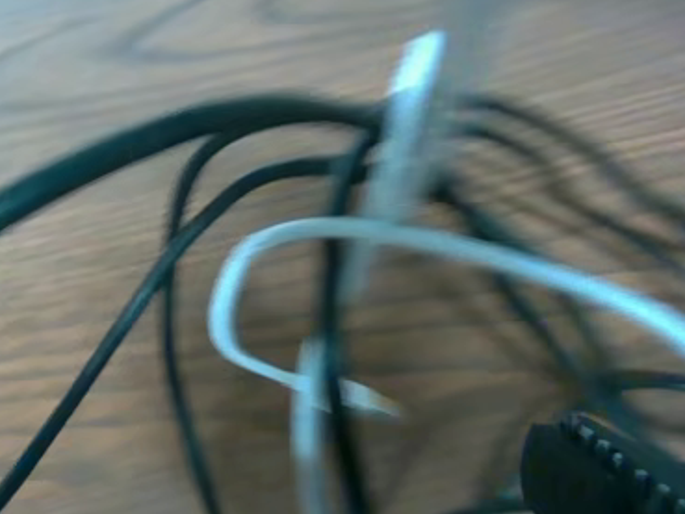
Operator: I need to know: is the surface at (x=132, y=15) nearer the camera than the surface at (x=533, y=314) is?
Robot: nope
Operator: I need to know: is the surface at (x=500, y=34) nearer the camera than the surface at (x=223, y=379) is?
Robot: nope
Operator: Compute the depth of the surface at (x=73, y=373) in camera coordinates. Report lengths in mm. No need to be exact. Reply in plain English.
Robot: It's 248 millimeters away.
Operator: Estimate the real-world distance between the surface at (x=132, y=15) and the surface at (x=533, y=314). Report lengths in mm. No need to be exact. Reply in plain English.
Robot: Around 293 millimeters.
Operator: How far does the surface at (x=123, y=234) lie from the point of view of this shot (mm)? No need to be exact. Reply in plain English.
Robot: Somewhere near 281 millimeters.
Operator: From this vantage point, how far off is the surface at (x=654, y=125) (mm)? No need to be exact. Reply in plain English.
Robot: Depth: 294 millimeters.
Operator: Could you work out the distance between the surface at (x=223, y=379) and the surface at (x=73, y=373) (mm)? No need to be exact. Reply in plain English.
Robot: Around 67 millimeters.
